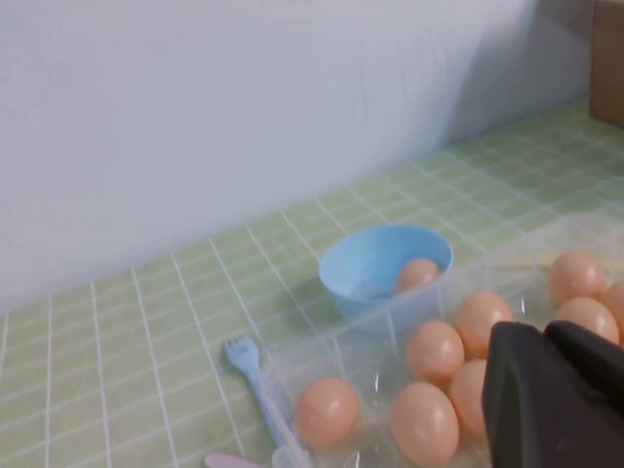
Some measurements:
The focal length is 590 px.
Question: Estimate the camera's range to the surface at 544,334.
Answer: 10.7 cm

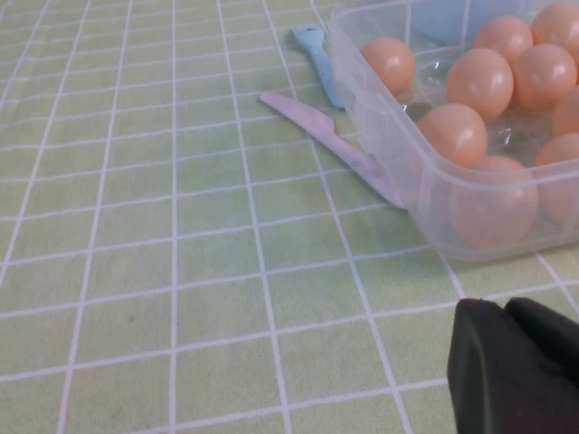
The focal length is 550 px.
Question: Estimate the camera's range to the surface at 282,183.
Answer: 35.5 cm

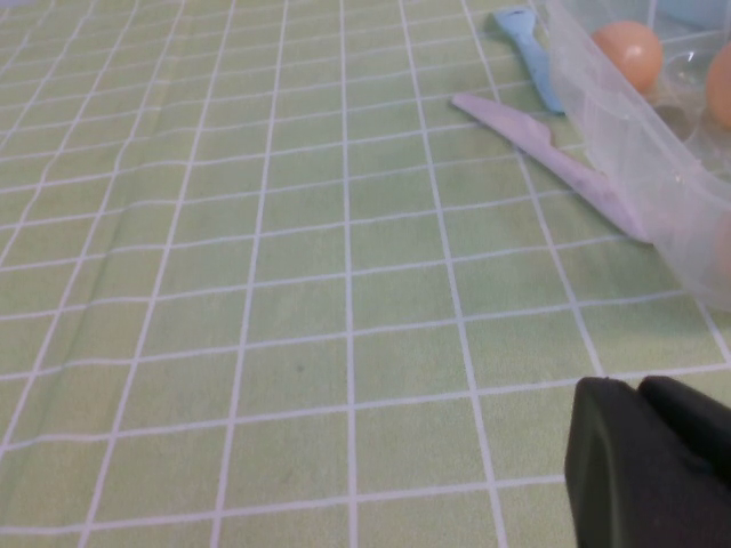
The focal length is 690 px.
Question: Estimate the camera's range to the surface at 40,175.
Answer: 45.4 cm

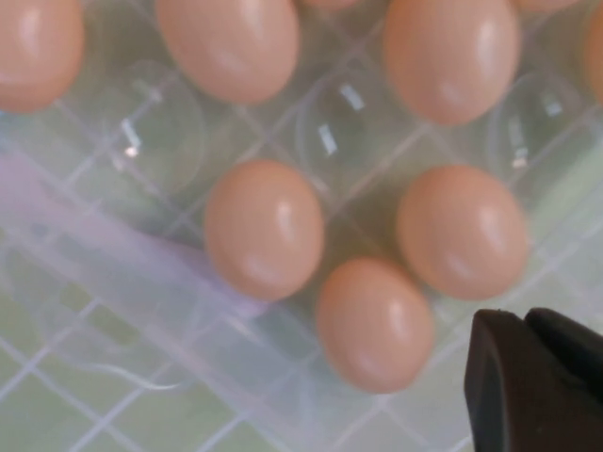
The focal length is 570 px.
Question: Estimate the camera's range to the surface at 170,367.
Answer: 26.1 cm

